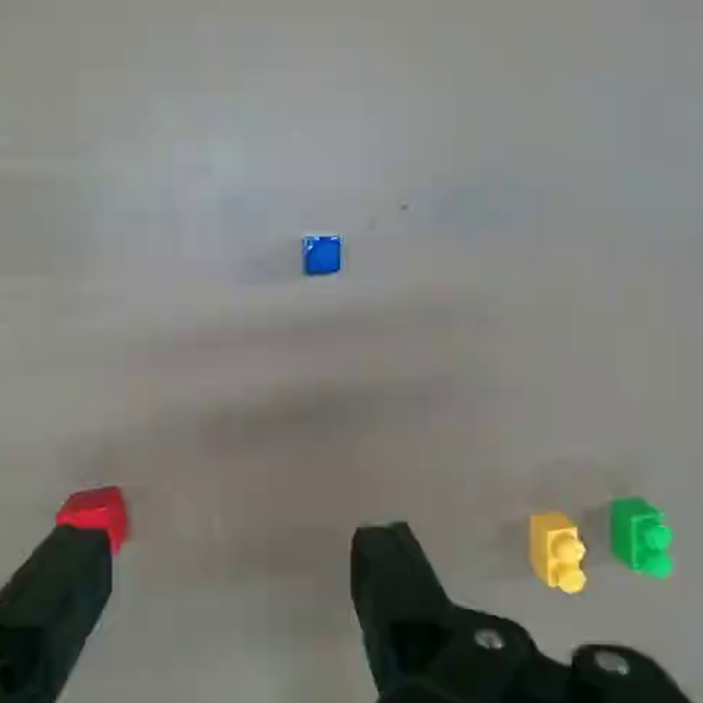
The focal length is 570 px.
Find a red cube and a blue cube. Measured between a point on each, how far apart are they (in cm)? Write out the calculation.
Red cube: at (95, 513), depth ≈ 52.1 cm
Blue cube: at (321, 254), depth ≈ 49.5 cm
Offset in the image plane ≈ 31.2 cm
Depth offset = 52.1 - 49.5 = 2.6 cm
Distance = √(offset in the image plane² + depth offset²) = √(31.2² + 2.6²) = 31.3 cm
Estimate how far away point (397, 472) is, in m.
0.57
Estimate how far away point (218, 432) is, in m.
0.56
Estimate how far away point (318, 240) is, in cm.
49.8
